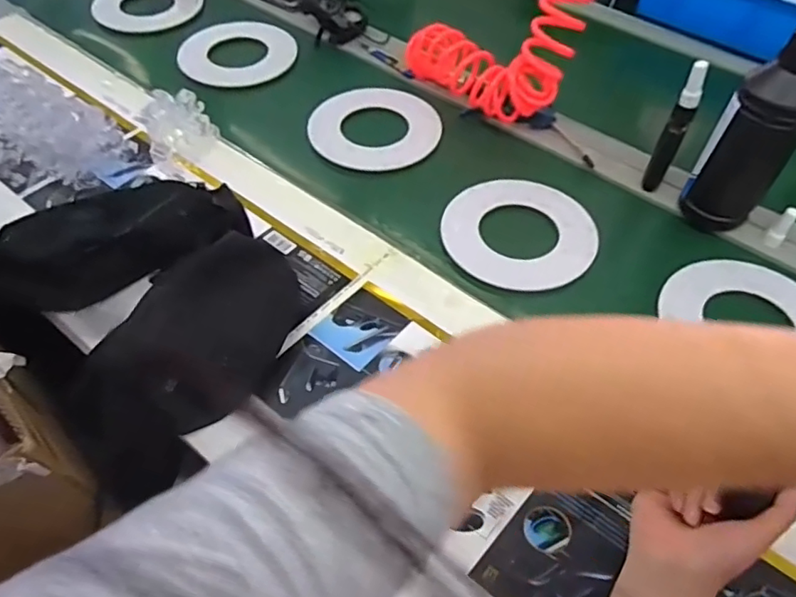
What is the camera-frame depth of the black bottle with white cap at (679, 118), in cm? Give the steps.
Edges: (707, 61), (646, 192)
Physical span across the view ≈ 18.3 cm
Span in pixels = √((707 - 646)² + (192 - 61)²) = 145 px
Focal length ≈ 560 px
Depth = focal length · physical span / span in pixels = 560 · 18.3 / 145 = 70.7 cm
